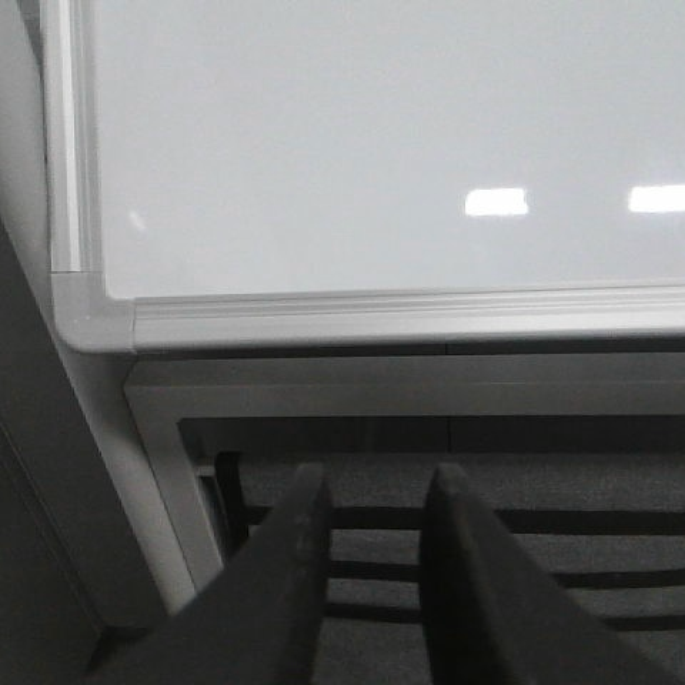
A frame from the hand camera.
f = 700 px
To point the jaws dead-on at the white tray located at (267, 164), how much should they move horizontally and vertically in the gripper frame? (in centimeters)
3.8 centimeters to the left, then 3.3 centimeters up
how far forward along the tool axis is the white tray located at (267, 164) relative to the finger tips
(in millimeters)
163 millimeters
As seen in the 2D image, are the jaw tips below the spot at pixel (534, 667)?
no
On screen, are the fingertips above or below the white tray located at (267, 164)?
below
